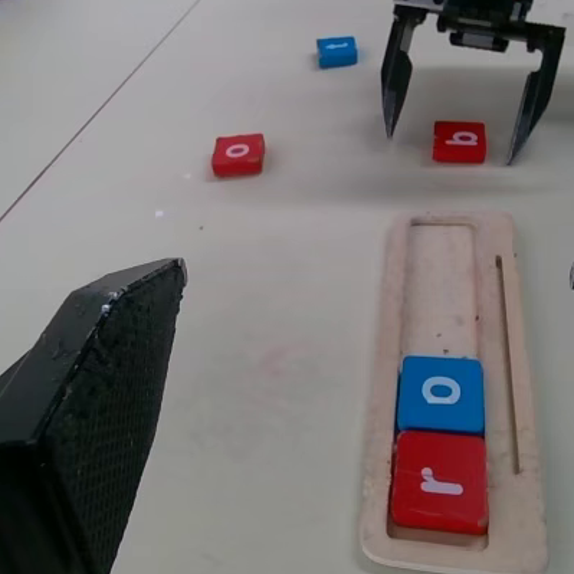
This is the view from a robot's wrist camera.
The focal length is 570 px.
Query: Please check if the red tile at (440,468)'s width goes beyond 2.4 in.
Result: No
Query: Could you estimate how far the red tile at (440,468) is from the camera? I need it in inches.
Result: 7.4 in
